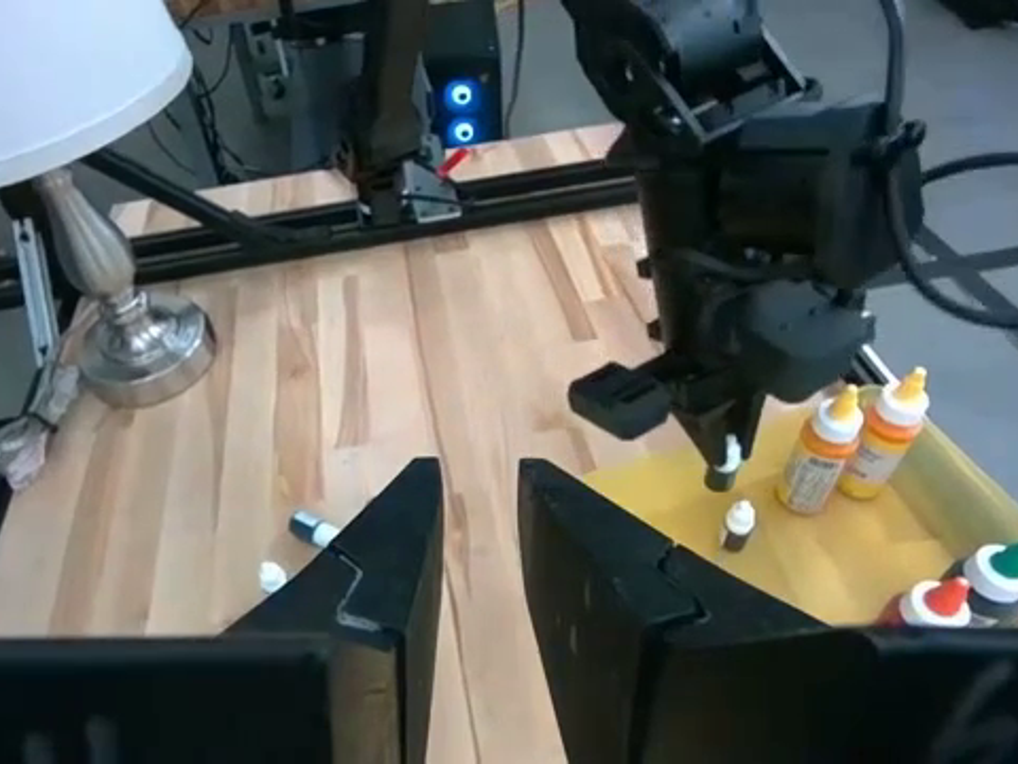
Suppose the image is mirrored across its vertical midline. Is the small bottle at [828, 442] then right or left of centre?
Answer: Left
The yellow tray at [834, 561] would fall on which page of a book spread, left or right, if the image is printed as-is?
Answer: Right
